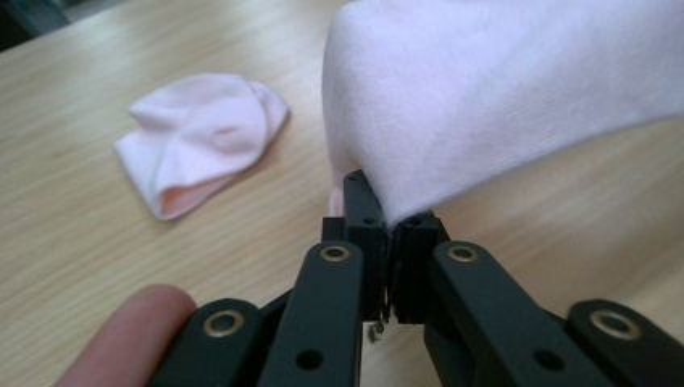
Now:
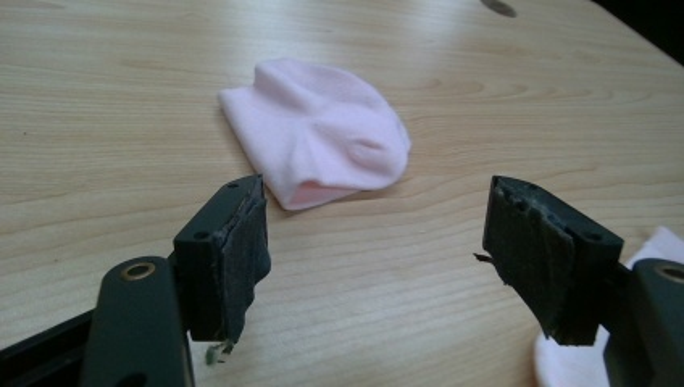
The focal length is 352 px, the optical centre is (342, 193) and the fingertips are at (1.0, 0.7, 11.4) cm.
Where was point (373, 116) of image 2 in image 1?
[233, 102]
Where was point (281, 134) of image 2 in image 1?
[155, 157]
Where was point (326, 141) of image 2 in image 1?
[197, 144]
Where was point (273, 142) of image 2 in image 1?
[148, 167]
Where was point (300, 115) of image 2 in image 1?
[172, 132]
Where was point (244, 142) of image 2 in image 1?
[131, 178]
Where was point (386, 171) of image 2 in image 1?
[250, 146]
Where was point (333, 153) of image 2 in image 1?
[205, 153]
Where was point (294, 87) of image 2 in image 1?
[160, 112]
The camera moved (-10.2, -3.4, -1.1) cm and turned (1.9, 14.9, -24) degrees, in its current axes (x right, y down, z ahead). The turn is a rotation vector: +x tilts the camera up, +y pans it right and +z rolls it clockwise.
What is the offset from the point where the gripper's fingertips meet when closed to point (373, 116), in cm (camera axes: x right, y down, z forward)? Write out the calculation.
Same point in image 1: (233, 102)
Lens distortion: small
Corrected for the turn = (233, 102) rotated by (-1.9, -14.9, 24) degrees = (178, 45)
Shift in x = 178 - 373 = -195 px
Pixels from centre = 178 - 342 = -164 px
Depth = (focal length · move right - pixels from centre · move ahead) / shift = (352 · (-10.2) - (-164) · (-1.1)) / (-195) = (-3590.4 - 180.4) / (-195) = -3770.8 / (-195) = 19.3 cm
Right of the camera = (x - centre x) · depth / focal length = (373 - 342) · 19.3 / 352 = 1.7 cm
Down from the camera = (y - centre y) · depth / focal length = (116 - 193) · 19.3 / 352 = -4.2 cm
From the fingertips = (right, down, depth) - fingertips = (1.7, -4.2, 19.3) - (1.0, 0.7, 11.4) = (0.7, -4.9, 7.9) cm
Between the fingers? no
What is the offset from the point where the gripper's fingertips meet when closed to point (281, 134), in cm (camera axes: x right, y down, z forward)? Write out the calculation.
Same point in image 1: (155, 157)
Lens distortion: small
Corrected for the turn = (155, 157) rotated by (-1.9, -14.9, 24) degrees = (58, 55)
Shift in x = 58 - 281 = -223 px
Pixels from centre = 58 - 342 = -284 px
Depth = (focal length · move right - pixels from centre · move ahead) / shift = (352 · (-10.2) - (-284) · (-1.1)) / (-223) = (-3590.4 - 312.4) / (-223) = -3902.8 / (-223) = 17.5 cm
Right of the camera = (x - centre x) · depth / focal length = (281 - 342) · 17.5 / 352 = -3.0 cm
Down from the camera = (y - centre y) · depth / focal length = (134 - 193) · 17.5 / 352 = -2.9 cm
From the fingertips = (right, down, depth) - fingertips = (-3.0, -2.9, 17.5) - (1.0, 0.7, 11.4) = (-4.0, -3.6, 6.1) cm
Between the fingers? no
